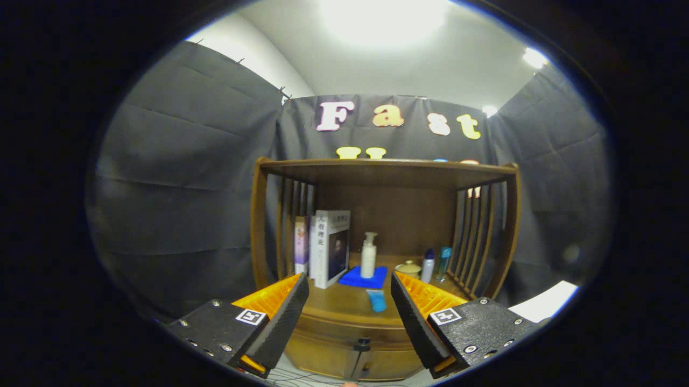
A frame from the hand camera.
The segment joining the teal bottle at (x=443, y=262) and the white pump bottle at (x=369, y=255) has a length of 24.5 cm.
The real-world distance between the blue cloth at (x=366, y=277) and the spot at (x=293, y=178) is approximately 40.7 cm.
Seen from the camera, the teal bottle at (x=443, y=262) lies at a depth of 47.2 cm.
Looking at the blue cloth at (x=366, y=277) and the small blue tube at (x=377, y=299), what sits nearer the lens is the small blue tube.
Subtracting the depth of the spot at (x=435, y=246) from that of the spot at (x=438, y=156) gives 49.6 cm.
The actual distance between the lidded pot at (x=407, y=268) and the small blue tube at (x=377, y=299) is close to 16.7 cm.
